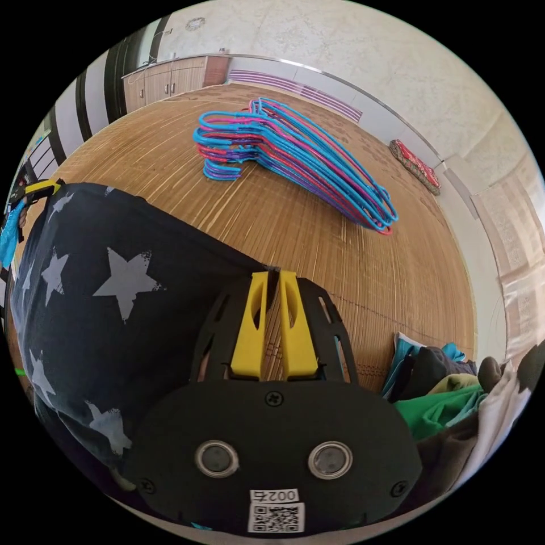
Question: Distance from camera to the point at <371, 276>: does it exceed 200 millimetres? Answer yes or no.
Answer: yes

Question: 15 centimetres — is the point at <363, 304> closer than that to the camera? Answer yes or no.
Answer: no

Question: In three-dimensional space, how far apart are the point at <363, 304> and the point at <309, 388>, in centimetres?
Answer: 21.5 centimetres

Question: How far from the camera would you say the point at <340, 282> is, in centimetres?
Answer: 22.4 centimetres

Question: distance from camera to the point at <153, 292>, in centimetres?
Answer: 13.8 centimetres

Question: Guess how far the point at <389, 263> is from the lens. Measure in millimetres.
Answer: 280 millimetres

